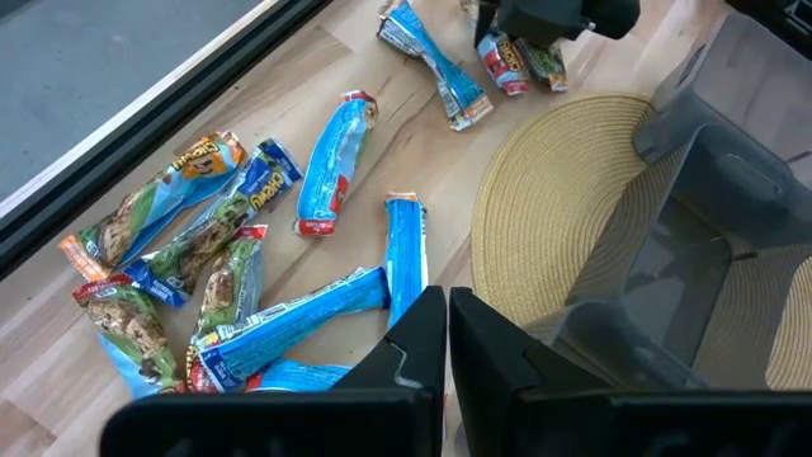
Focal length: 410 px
Q1. In this image, is the wrapper at (x=103, y=246) less than 20 centimeters from the tips of the fingers?
A1. no

Q2. quick check: the black frame rail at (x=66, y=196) left or right of the tool tip
A2. left

Q3. How far past the fingertips, in the pointing direction, is the black frame rail? (in cm) A rough figure will do.
A3. 17 centimeters

